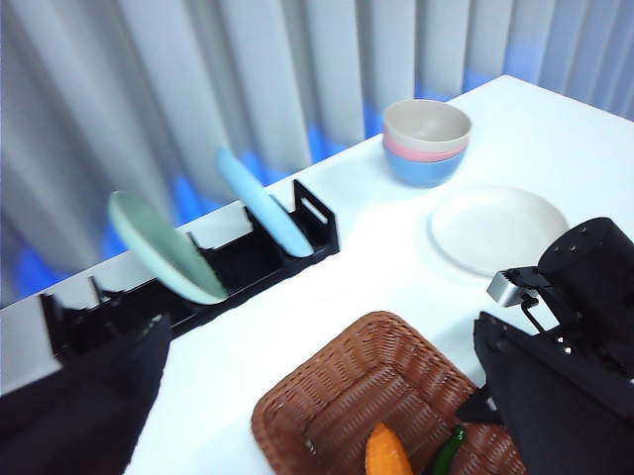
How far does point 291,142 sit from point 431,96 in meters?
0.37

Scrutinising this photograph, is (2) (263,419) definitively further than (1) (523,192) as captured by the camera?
No

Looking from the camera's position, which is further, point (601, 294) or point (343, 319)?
point (343, 319)

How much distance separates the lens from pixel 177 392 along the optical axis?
1.885ft

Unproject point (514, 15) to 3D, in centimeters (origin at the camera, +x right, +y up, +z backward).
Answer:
(41.4, 48.6, -98.4)

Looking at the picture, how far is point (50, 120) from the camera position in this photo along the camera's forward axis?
0.62 m

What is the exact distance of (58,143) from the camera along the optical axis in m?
0.64

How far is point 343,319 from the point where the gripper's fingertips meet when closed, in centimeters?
50.4

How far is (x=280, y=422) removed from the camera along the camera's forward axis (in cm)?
47.6

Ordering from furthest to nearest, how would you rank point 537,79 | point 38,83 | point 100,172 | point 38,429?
1. point 537,79
2. point 100,172
3. point 38,83
4. point 38,429

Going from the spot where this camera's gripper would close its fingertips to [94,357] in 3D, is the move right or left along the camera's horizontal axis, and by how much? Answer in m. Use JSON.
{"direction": "left", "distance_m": 0.051}

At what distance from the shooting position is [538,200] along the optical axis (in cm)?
73.0

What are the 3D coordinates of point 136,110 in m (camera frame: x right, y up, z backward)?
(-0.281, 0.192, -0.676)

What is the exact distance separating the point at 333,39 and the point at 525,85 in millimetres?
518

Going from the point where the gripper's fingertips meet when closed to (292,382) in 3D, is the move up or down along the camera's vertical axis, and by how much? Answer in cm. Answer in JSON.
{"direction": "down", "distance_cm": 13.3}

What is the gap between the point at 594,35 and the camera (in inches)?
43.00

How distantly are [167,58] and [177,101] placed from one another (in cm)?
6.5

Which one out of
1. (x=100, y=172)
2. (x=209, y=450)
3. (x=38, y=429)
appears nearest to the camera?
(x=38, y=429)

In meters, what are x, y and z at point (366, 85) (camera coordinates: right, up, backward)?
(0.084, 0.307, -0.906)

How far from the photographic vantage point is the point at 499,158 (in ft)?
2.81

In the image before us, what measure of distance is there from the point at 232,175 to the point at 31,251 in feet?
1.22

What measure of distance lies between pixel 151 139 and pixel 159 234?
0.578 ft

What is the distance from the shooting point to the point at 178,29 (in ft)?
2.06

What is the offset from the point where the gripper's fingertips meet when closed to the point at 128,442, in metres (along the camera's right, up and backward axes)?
(-0.046, -0.021, 0.026)

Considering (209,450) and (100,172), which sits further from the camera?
(100,172)

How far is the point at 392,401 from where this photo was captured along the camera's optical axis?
52.5cm

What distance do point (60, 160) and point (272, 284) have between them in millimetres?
352
